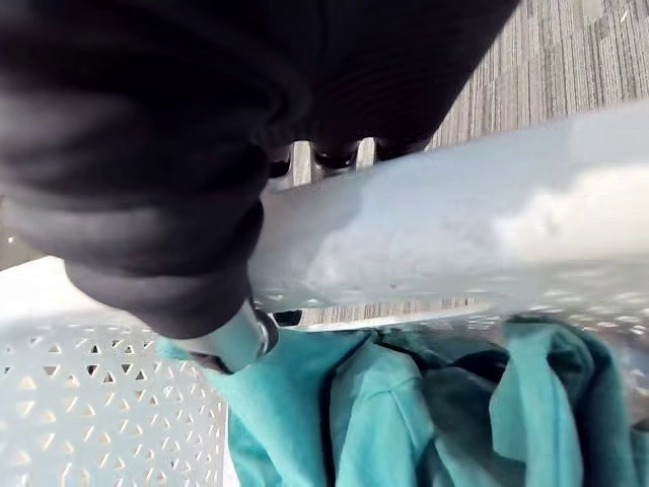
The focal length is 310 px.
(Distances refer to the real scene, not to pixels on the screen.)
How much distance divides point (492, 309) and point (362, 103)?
0.385ft

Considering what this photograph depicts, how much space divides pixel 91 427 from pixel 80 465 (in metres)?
0.022

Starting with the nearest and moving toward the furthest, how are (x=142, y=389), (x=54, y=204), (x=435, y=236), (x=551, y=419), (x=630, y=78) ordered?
(x=54, y=204) → (x=435, y=236) → (x=551, y=419) → (x=142, y=389) → (x=630, y=78)

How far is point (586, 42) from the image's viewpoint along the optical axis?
57.6 cm

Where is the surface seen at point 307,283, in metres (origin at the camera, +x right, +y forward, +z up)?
(-0.002, 0.086, -0.008)

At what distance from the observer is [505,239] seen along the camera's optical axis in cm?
6.2

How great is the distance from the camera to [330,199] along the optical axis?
0.253ft

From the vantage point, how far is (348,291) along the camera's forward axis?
0.284 feet

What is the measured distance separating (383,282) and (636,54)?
76.8 cm

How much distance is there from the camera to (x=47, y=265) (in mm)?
124

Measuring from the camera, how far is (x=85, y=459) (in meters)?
0.171

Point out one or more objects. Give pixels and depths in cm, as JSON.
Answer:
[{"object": "teal cloth", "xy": [406, 416], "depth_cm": 13.6}]

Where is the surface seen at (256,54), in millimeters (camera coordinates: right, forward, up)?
(-8, 40, 26)

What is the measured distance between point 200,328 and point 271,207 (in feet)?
0.118

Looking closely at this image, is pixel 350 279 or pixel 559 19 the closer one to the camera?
pixel 350 279

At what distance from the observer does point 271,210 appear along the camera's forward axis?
0.083 meters

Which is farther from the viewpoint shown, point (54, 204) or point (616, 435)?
point (616, 435)

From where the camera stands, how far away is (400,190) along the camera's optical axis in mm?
71
